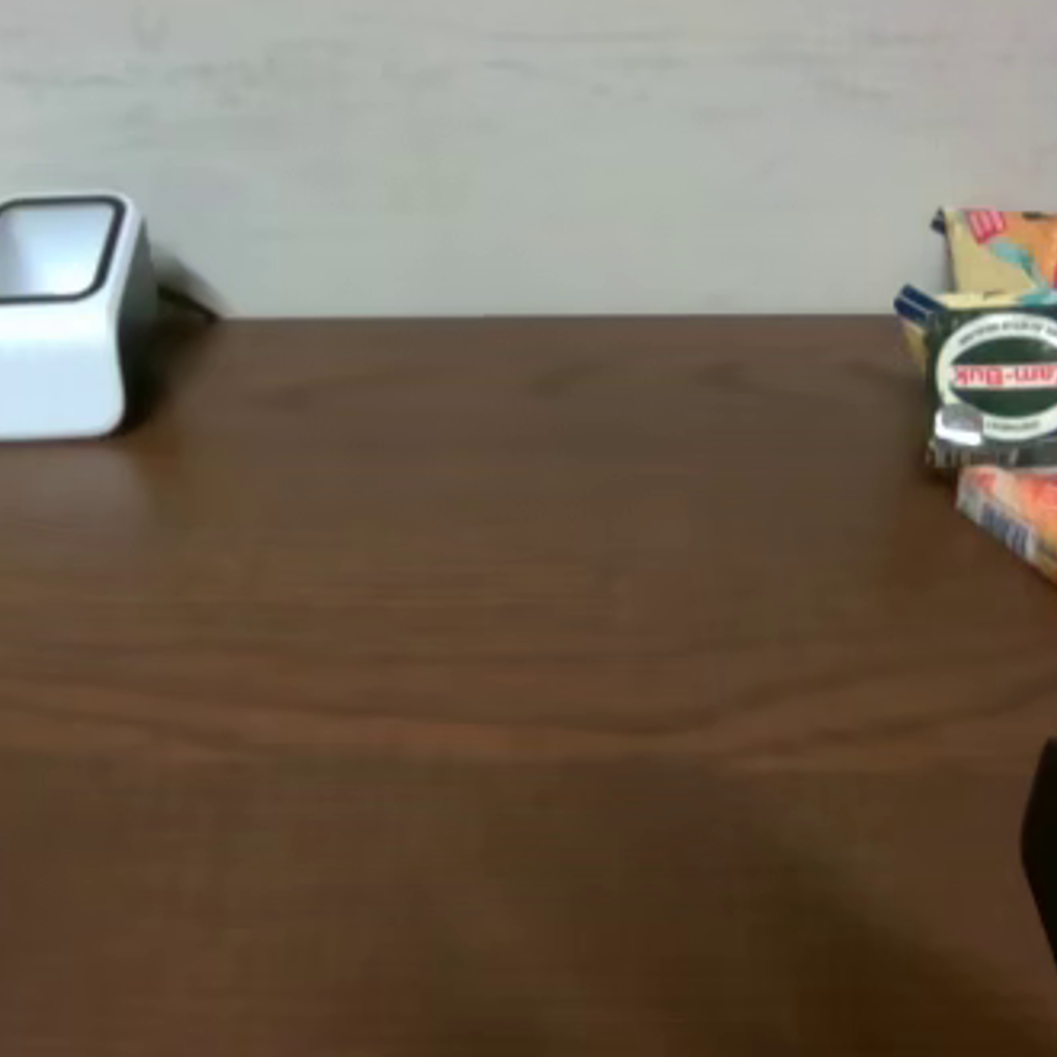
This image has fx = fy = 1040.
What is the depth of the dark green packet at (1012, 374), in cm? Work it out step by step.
Physical size ≈ 6.6 cm
Edge pixels: (1009, 309), (1017, 466)
Apparent size = √((1017 - 1009)² + (466 - 309)²) = 157 px
Depth = focal length × physical size / apparent size = 1040 × 6.6 / 157 = 43.7 cm
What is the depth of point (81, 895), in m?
0.287
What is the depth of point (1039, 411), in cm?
40.8
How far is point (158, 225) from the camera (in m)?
0.596
